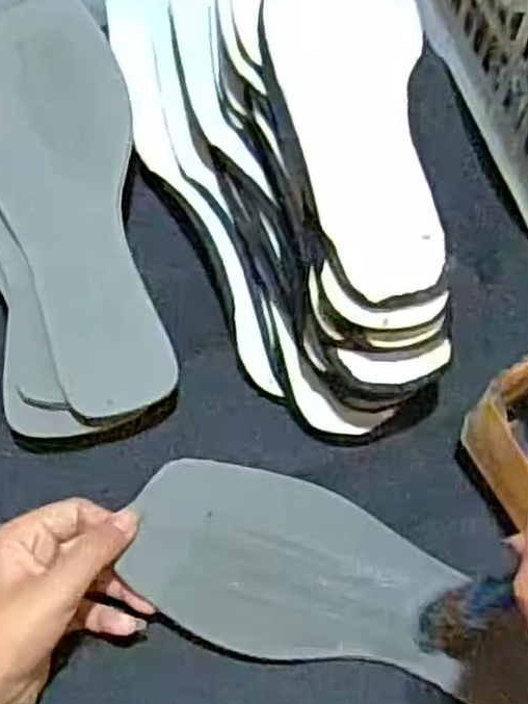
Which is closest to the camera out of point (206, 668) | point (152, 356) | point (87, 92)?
point (206, 668)

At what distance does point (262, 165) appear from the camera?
452 mm

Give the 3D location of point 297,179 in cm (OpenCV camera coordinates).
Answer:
(1.7, -8.6, 41.9)

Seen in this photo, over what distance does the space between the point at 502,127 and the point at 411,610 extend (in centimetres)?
28.7

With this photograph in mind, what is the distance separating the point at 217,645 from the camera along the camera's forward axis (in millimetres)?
378

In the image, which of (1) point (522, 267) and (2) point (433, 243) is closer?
(2) point (433, 243)

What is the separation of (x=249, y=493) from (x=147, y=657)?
0.094m

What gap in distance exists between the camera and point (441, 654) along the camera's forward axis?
38.2cm

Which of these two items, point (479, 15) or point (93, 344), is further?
point (479, 15)

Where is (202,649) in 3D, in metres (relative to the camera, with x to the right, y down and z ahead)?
(-0.030, 0.144, 0.384)

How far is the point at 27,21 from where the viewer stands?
0.463 m

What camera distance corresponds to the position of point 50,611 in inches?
13.51

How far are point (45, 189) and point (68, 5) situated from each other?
4.16 inches

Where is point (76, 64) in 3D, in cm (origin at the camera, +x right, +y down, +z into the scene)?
(-10.4, -15.8, 46.4)

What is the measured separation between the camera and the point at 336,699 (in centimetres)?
37.4

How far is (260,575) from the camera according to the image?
39.0 centimetres

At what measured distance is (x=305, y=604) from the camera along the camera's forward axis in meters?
0.387

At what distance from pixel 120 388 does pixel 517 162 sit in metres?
0.269

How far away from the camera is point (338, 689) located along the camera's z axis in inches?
14.79

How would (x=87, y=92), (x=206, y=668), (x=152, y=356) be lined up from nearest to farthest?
(x=206, y=668) → (x=152, y=356) → (x=87, y=92)

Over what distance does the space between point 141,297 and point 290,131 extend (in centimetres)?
11.3

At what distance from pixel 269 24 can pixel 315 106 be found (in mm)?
57
